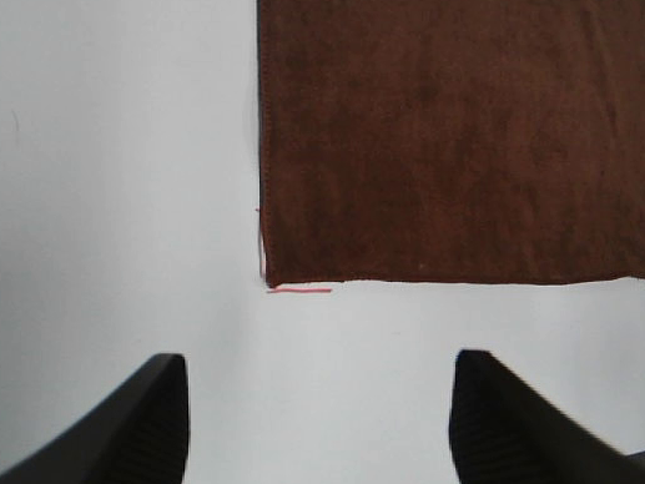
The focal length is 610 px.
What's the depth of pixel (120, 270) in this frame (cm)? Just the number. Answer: 26.1
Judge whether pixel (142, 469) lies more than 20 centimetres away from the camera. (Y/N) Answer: N
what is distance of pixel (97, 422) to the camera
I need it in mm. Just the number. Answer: 90
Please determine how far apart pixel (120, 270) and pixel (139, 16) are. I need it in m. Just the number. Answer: 0.114
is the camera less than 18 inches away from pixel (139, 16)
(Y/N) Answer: Y
